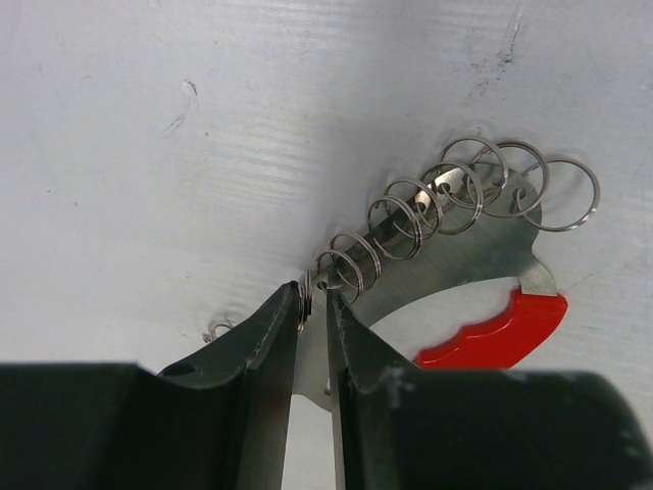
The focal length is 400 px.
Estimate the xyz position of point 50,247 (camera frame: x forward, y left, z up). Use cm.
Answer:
(17.6, 12.1, 0.1)

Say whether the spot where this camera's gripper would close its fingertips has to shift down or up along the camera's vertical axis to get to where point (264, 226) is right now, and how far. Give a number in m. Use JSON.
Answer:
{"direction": "up", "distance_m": 0.026}

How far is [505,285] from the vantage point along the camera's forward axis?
0.15m

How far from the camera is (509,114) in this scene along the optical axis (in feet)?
0.40

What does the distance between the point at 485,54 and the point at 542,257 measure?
74 millimetres

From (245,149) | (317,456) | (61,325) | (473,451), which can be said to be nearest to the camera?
(473,451)

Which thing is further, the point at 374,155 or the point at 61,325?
the point at 61,325

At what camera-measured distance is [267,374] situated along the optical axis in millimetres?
83

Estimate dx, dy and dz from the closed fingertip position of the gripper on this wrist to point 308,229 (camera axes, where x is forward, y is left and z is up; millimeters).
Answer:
(3, 1, 25)

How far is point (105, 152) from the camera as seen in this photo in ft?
0.48

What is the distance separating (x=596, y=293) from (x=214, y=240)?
0.15 m

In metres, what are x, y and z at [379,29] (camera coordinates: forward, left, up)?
(0.115, -0.016, 0.063)

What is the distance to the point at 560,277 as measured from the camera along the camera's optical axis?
14.9 centimetres

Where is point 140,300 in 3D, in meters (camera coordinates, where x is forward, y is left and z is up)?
(0.185, 0.085, -0.024)

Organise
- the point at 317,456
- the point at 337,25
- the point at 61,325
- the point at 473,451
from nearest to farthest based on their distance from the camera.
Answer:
the point at 473,451
the point at 337,25
the point at 61,325
the point at 317,456

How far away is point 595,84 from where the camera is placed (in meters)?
0.11

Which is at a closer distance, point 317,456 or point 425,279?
point 425,279

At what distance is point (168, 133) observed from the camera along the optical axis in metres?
0.14

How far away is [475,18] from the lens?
11.0cm

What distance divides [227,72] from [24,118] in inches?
3.19

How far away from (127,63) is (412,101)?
0.09 meters

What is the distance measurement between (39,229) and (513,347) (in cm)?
20.8

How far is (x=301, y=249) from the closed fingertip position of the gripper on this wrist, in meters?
0.02

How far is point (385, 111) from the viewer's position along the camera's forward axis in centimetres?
12.6

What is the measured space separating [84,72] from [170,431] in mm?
136

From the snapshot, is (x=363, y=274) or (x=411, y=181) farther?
(x=363, y=274)

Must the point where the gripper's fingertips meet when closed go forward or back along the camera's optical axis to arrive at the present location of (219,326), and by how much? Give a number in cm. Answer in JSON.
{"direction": "forward", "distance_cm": 3.7}
